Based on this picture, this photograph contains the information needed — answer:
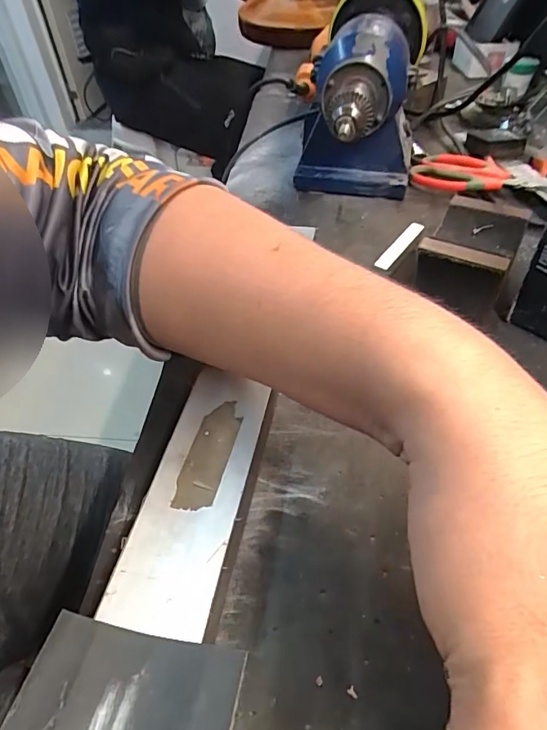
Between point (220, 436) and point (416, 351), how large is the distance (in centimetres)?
14.9

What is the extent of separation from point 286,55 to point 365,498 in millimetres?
1112

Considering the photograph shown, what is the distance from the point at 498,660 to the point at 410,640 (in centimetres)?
12.4

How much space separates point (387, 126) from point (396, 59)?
0.089m

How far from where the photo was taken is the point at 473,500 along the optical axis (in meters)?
0.117

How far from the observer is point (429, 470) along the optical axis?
0.130m

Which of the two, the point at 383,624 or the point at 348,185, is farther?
the point at 348,185

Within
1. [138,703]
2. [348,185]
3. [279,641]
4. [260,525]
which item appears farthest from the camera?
[348,185]

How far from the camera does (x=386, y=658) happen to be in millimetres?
204

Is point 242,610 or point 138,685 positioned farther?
point 242,610

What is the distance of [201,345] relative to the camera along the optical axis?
0.247 meters

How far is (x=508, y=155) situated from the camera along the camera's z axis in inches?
21.88

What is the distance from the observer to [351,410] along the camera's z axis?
0.590ft

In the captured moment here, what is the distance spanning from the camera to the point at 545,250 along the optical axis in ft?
1.018

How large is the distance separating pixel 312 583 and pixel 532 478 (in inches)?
5.88

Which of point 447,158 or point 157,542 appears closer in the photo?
point 157,542

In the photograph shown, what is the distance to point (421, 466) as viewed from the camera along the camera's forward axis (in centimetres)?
13.5

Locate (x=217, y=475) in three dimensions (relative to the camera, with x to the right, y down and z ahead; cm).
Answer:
(-3.0, 6.0, 24.6)

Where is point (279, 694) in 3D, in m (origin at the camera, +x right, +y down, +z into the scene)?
(0.003, 0.145, 0.197)

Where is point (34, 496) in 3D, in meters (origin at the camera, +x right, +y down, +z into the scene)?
(-0.236, 0.130, 0.454)

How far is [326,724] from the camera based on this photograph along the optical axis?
0.619 ft

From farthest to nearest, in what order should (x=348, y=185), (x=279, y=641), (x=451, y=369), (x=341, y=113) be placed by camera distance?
1. (x=348, y=185)
2. (x=341, y=113)
3. (x=279, y=641)
4. (x=451, y=369)

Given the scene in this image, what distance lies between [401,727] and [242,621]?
0.081 meters
